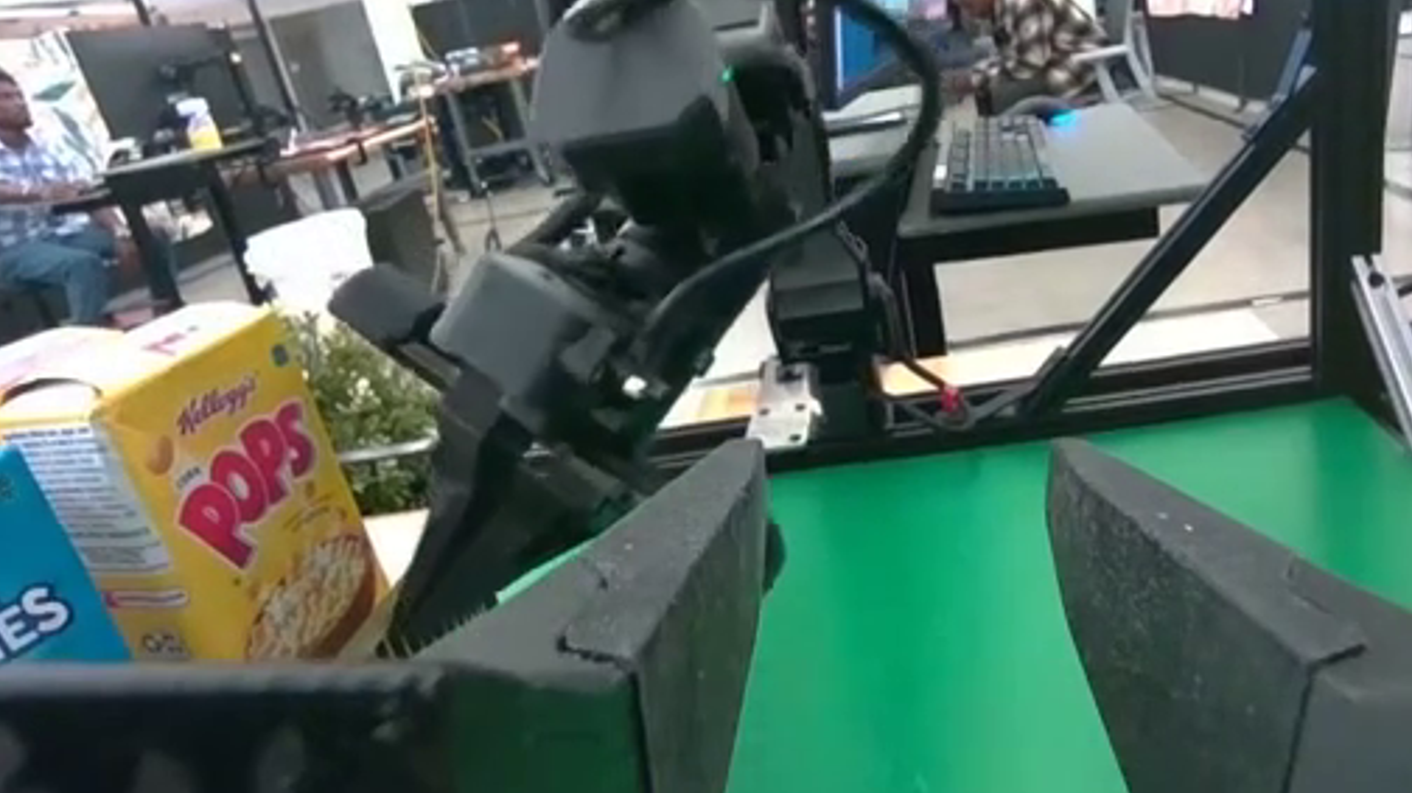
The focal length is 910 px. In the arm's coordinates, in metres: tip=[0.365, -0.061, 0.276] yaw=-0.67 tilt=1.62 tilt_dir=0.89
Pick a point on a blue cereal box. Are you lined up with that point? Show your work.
Blue cereal box: at (12, 603)
Going straight down, the gripper lands: below the picture
Error right in the picture ~ -0.218 m
Error up in the picture ~ 0.089 m
Picture right, in the arm's axes = (cos(yaw), sin(yaw)) = (cos(-0.67), sin(-0.67)) = (0.784, -0.621)
Picture up, in the arm's axes = (-sin(yaw), cos(yaw)) = (0.621, 0.784)
Move = error right * picture right + error up * picture up = -0.218 * (0.784, -0.621) + 0.089 * (0.621, 0.784) = (-0.116, 0.205) m
Goal = tip + move = (0.365, -0.061) + (-0.116, 0.205) = (0.249, 0.144) m
Distance to move = sqrt((-0.116)**2 + 0.205**2) = 0.236 m
Lined up (within 0.02 m)? 0.236 >= 0.02, so no
